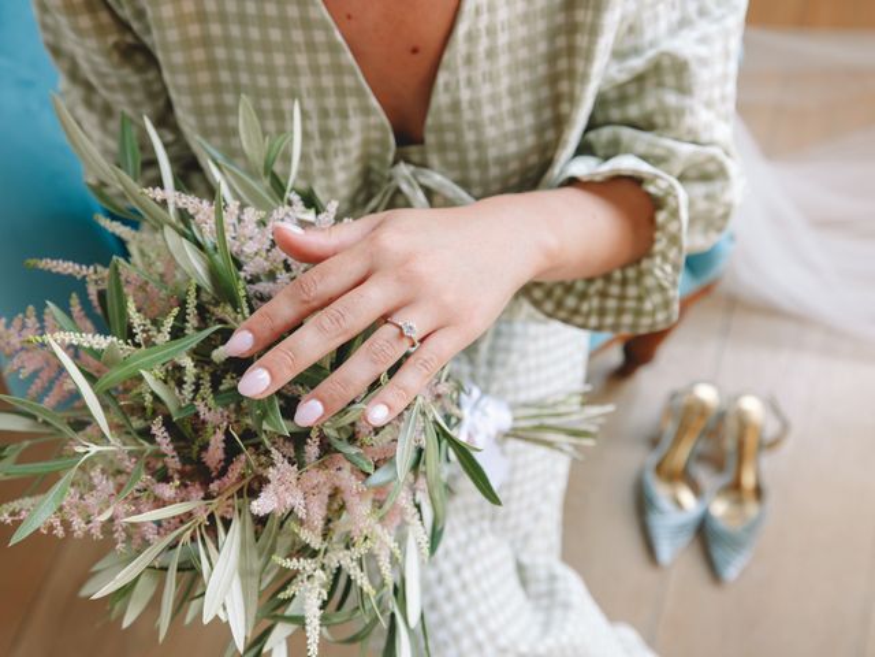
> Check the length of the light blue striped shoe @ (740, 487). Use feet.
0.8 feet
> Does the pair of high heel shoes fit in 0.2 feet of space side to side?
nope
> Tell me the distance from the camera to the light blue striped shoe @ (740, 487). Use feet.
5.5 feet
